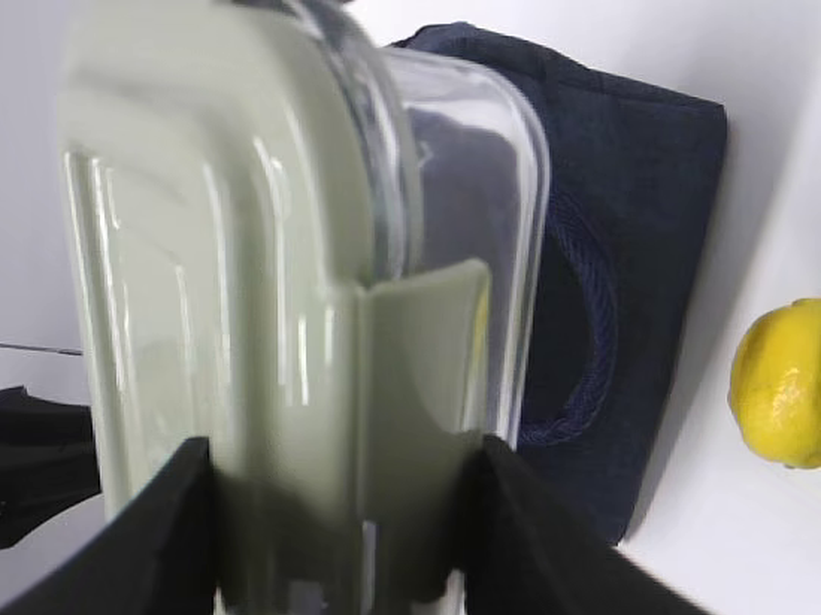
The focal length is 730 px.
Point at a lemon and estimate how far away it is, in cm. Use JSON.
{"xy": [779, 382], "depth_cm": 29.0}
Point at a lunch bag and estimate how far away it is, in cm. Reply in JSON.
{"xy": [627, 224], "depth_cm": 34.5}
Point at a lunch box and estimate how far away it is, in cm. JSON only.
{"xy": [270, 299], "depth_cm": 9.2}
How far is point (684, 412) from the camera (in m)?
0.37
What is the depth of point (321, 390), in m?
0.09
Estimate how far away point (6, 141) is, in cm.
88.5
